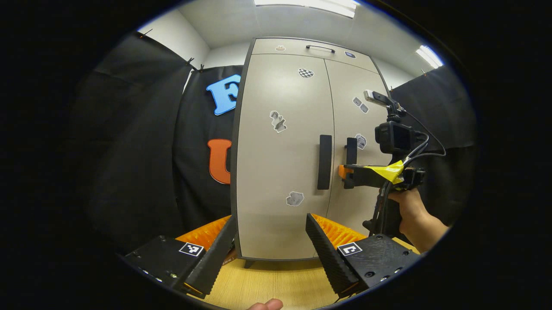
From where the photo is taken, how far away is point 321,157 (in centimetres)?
29.4

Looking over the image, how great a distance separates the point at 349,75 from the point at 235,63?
859 millimetres

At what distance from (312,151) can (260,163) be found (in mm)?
130

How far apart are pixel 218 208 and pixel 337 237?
0.744 m

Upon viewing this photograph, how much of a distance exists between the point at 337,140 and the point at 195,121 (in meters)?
0.758

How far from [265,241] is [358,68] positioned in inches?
28.30

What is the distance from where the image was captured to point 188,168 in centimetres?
65.9

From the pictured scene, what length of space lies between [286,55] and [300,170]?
40.8 cm

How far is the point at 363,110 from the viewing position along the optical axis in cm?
32.0

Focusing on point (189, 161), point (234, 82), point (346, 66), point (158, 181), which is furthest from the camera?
point (234, 82)

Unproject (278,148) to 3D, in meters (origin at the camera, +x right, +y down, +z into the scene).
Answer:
(0.009, -0.023, 0.326)

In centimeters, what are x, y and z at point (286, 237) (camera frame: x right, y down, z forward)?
(3.3, 26.2, 33.6)

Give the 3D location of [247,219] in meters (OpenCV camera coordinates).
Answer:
(-0.074, 0.191, 0.331)

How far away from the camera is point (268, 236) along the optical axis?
0.335 meters

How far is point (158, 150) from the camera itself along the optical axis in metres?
0.509

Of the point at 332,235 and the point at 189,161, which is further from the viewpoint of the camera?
the point at 189,161

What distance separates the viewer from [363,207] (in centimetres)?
32.2

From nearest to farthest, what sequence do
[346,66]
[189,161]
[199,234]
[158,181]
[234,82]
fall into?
[199,234] < [346,66] < [158,181] < [189,161] < [234,82]

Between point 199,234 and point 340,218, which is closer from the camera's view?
point 199,234

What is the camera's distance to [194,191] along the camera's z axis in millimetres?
660

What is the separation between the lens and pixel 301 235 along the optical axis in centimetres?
33.6

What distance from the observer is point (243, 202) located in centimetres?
32.9

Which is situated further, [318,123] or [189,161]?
[189,161]
